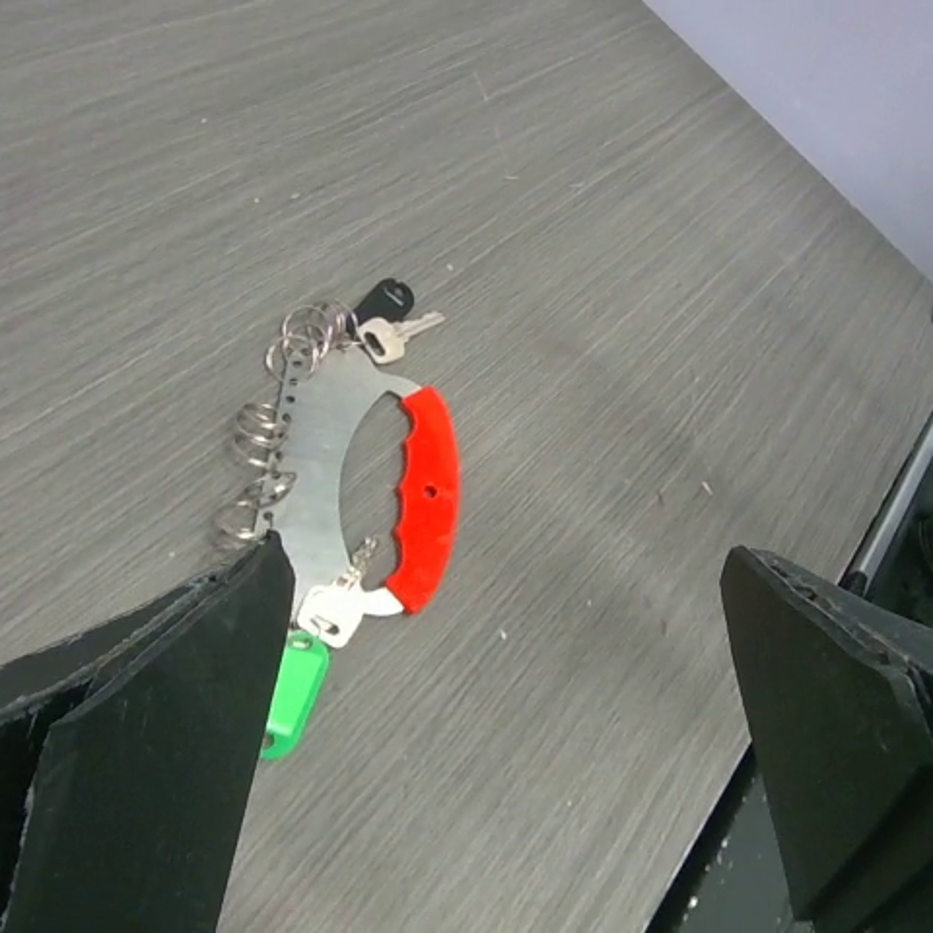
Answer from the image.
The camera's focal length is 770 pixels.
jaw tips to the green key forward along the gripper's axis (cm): 5.4
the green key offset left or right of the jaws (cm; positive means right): -8.5
